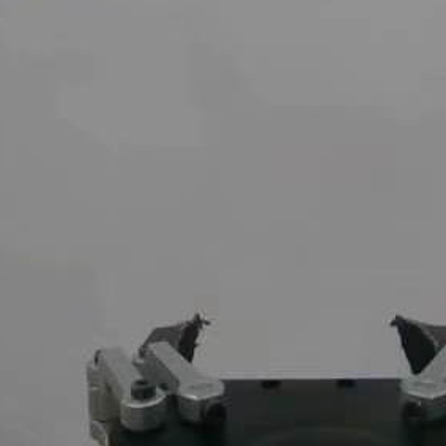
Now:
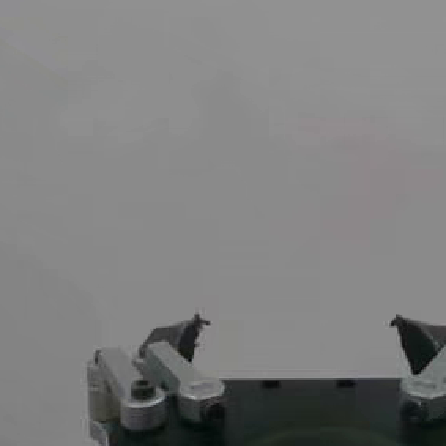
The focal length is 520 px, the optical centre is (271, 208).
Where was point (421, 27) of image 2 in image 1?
[419, 12]
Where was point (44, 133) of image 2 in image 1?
[43, 117]
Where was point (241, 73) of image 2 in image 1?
[240, 57]
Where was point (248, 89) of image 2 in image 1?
[246, 73]
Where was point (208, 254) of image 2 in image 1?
[207, 238]
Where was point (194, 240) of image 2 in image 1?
[193, 224]
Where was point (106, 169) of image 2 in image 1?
[104, 153]
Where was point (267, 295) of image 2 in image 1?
[265, 278]
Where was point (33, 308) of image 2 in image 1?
[33, 291]
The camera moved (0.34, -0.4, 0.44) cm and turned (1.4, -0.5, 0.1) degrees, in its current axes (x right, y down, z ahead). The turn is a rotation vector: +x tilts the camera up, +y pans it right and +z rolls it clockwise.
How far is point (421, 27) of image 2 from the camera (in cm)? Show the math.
In image 1: (419, 12)
Lens distortion: small
Corrected for the turn = (419, 12) rotated by (-1.4, 0.5, -0.1) degrees = (422, 26)
Parallax in x = 422 - 421 = 1 px, too small to triangulate
Depth ~ 68.1 cm
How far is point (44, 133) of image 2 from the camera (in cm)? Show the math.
In image 1: (43, 117)
Lens distortion: small
Corrected for the turn = (43, 117) rotated by (-1.4, 0.5, -0.1) degrees = (49, 131)
Parallax in x = 49 - 44 = 5 px, too small to triangulate
Depth ~ 64.4 cm
